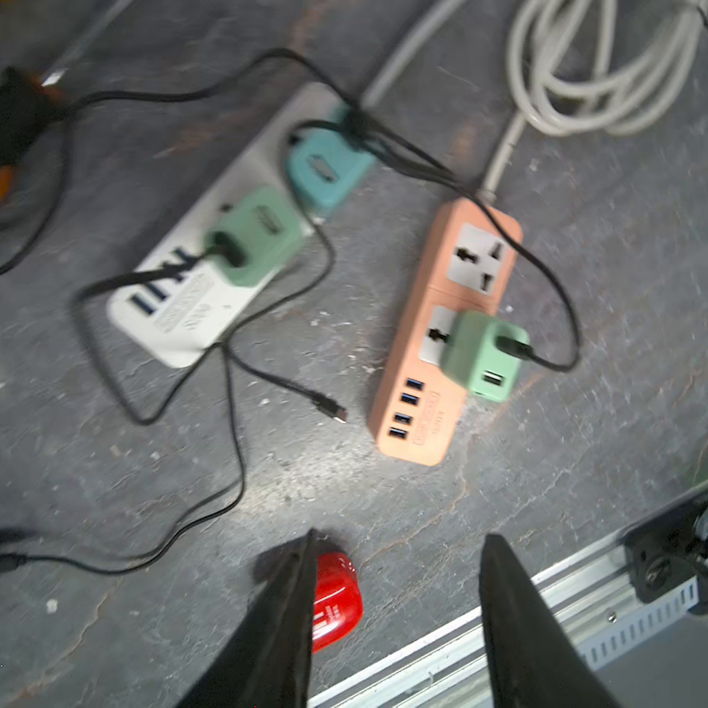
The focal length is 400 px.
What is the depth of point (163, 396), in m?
0.24
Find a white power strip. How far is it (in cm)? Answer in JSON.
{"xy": [174, 315], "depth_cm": 20.5}
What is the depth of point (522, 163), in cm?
27.4
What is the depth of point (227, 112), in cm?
22.3
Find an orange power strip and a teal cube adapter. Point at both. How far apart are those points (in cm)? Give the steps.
Orange power strip: pixel (469, 256), depth ≈ 24.3 cm
Teal cube adapter: pixel (481, 367), depth ≈ 20.6 cm
Gap in the image plane ≈ 6.1 cm
Depth gap = 24.3 - 20.6 = 3.7 cm
Distance = sqrt(gap in the image plane^2 + depth gap^2) = sqrt(6.1^2 + 3.7^2) = 7.1 cm
